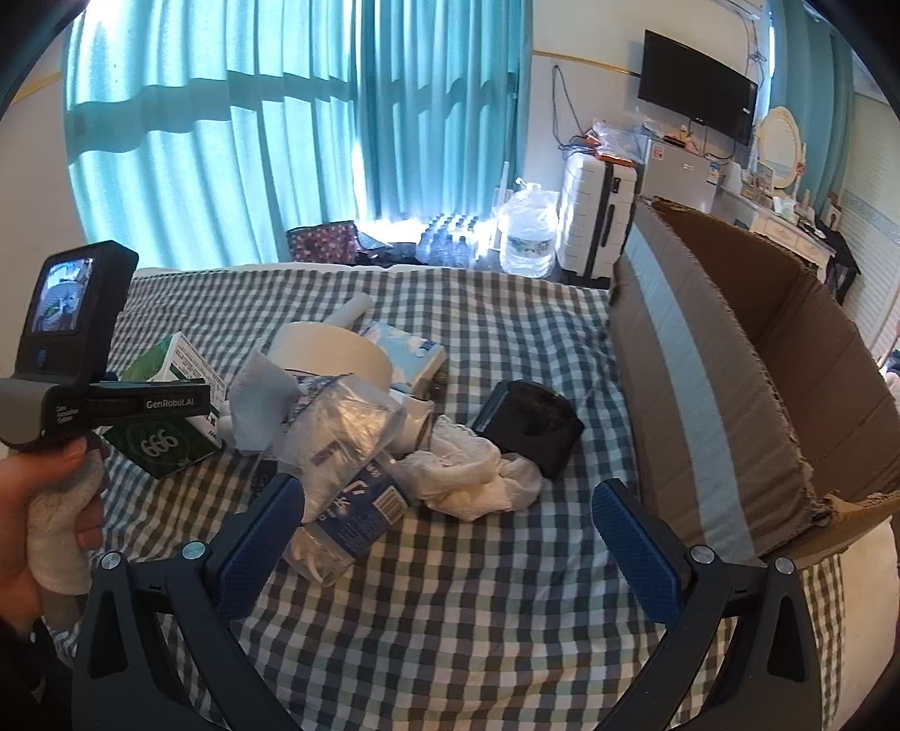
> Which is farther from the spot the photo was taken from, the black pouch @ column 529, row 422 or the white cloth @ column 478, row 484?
It would be the black pouch.
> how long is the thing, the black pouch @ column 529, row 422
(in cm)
Around 7.0 centimetres long.
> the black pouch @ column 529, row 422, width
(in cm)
Somewhere near 5.0 centimetres.
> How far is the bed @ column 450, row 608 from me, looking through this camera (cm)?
17.4 centimetres from the camera.
